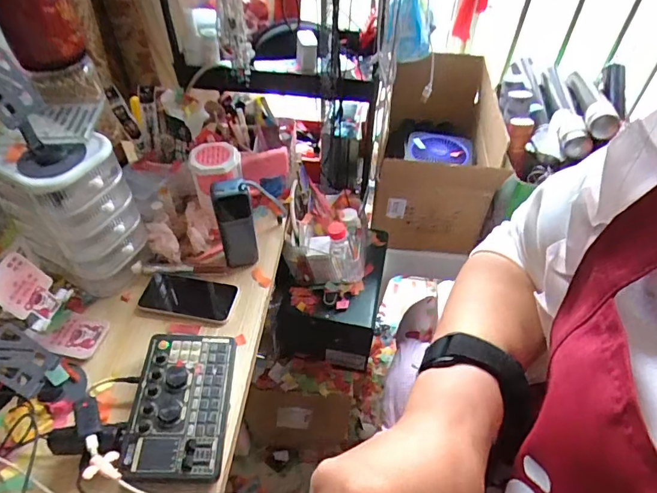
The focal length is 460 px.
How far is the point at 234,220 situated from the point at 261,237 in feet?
0.39

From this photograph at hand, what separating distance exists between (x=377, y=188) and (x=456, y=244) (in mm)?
257

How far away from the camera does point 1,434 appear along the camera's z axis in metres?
0.58

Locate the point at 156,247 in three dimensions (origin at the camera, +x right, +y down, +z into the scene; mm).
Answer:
(-281, 2, 746)

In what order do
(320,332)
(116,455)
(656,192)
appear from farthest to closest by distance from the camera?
(320,332) → (116,455) → (656,192)

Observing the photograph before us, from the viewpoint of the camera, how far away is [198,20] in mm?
870

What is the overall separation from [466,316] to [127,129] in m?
0.77

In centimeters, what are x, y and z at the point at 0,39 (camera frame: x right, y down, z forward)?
(-47.1, -29.6, 65.4)

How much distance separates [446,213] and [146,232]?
63.5 centimetres

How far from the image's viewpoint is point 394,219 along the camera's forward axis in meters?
1.06

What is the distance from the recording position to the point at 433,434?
0.21 meters

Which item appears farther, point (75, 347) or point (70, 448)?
point (75, 347)

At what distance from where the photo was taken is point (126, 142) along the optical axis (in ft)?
2.81

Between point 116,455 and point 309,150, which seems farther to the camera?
point 309,150

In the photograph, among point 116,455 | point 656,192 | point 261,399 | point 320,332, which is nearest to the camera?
point 656,192

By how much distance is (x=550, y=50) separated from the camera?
1.14 metres

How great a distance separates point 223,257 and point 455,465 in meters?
0.62

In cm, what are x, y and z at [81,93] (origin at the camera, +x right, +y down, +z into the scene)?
(-38.3, -23.7, 70.7)

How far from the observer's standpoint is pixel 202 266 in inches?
29.79

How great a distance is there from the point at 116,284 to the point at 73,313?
7.5cm

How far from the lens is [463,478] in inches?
7.75

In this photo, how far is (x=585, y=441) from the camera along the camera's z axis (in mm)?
188

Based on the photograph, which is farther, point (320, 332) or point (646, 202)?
point (320, 332)
